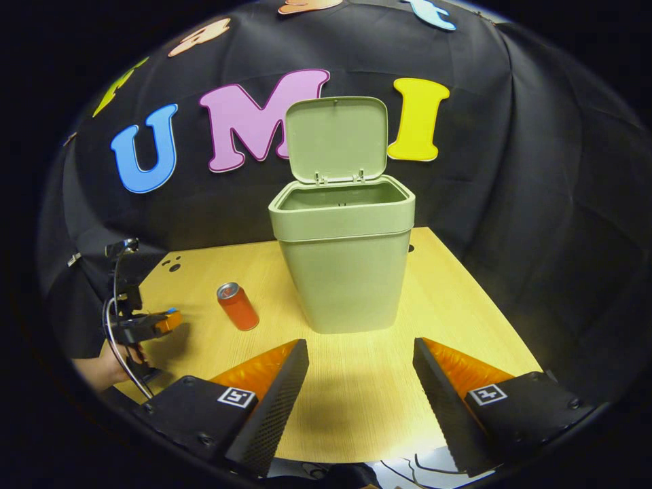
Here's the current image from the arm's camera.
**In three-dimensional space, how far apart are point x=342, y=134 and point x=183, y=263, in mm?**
776

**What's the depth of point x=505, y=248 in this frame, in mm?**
574

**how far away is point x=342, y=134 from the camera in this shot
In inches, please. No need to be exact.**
15

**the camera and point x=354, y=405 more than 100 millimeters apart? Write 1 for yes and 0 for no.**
1

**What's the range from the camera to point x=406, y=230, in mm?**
276

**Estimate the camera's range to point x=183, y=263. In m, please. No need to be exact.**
0.74

